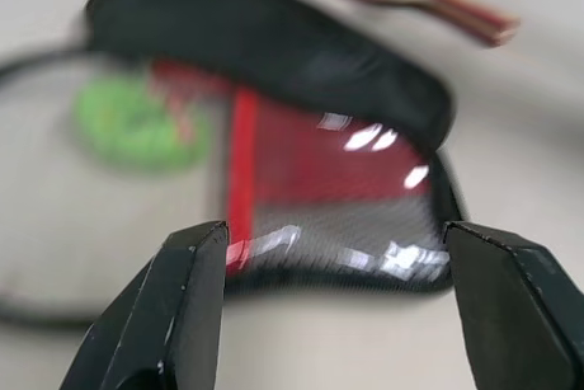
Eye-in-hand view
[request] What's the distance to the green plush charm near column 135, row 128 from the camera position? [inches] A rough figure will do. Don't use digits.
[reply] ten inches
